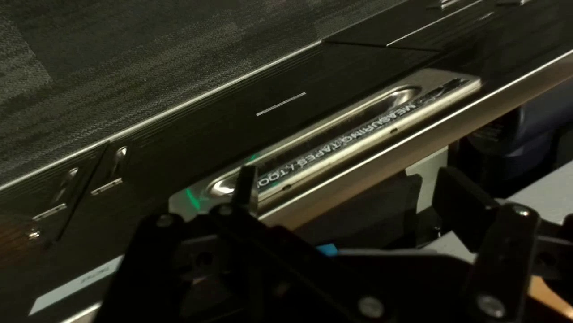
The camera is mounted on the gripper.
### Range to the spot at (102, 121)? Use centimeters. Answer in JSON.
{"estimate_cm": 89.6}

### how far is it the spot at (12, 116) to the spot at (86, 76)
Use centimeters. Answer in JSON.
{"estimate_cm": 20.8}

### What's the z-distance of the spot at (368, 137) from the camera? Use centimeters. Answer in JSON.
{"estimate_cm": 28.2}

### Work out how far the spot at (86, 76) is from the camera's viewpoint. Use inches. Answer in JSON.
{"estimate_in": 33.5}

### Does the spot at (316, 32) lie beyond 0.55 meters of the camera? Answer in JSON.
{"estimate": true}

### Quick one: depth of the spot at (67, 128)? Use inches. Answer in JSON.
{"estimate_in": 34.5}

